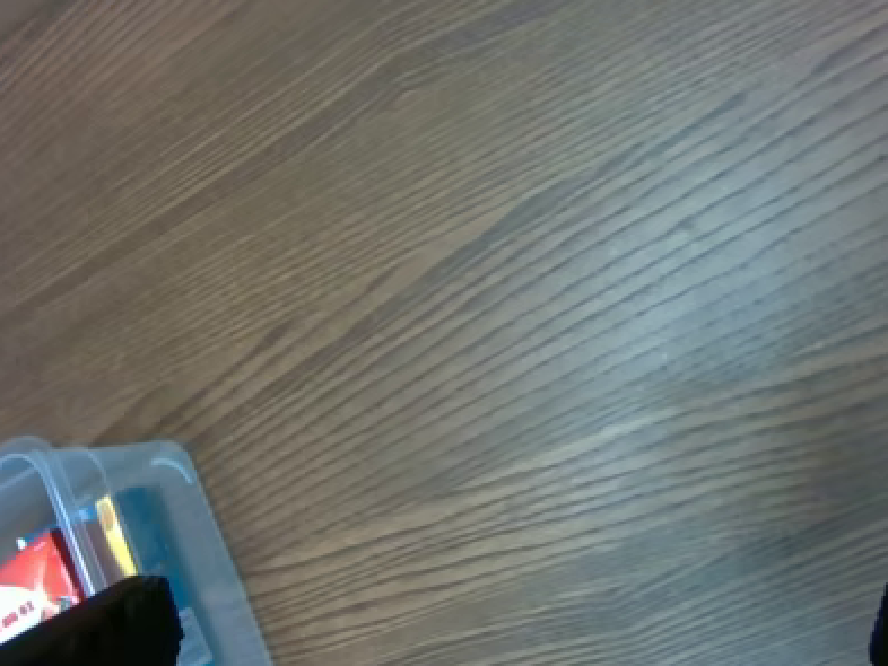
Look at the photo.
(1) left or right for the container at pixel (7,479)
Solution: left
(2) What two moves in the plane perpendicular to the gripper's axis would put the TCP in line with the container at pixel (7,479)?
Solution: left by 268 mm, down by 150 mm
